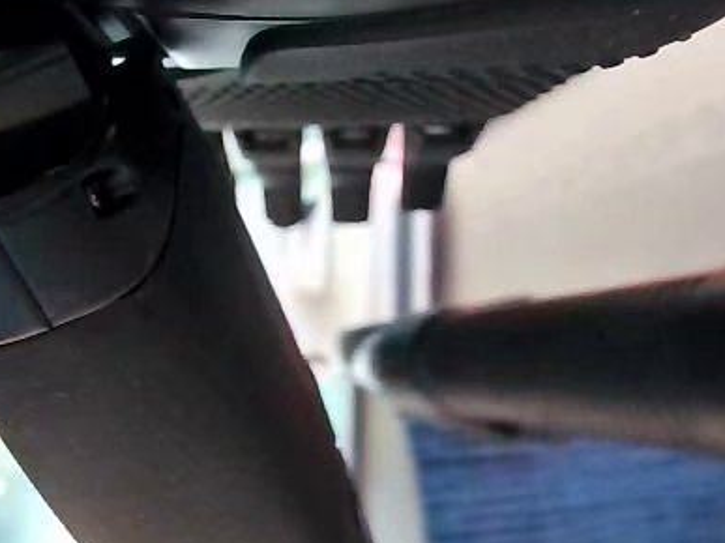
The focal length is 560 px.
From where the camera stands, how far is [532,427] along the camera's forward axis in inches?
5.59

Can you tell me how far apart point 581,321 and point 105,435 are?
0.101 meters

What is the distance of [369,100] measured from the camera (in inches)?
3.31

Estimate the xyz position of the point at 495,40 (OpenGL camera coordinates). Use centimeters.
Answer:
(1.4, 2.5, -6.5)

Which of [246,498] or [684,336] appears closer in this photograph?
[246,498]

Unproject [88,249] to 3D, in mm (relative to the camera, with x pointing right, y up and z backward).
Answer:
(-30, 2, -59)

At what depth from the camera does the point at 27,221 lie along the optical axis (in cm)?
5.6

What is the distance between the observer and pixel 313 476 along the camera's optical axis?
0.261ft

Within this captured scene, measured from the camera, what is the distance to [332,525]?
0.082 metres

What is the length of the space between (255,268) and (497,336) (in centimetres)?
8.5

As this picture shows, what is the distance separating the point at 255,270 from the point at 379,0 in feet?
0.114

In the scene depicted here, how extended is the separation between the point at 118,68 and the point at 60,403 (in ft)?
0.131

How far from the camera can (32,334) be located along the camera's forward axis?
60mm

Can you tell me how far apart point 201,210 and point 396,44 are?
29 millimetres

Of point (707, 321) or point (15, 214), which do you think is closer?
point (15, 214)

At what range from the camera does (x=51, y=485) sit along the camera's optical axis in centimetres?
6.6

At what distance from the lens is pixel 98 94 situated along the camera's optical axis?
0.191 ft

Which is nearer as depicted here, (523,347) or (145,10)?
(145,10)

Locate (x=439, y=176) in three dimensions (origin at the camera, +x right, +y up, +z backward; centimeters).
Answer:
(1.9, 2.4, -14.9)

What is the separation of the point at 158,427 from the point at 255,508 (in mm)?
19

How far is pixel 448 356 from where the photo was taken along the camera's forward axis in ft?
0.498
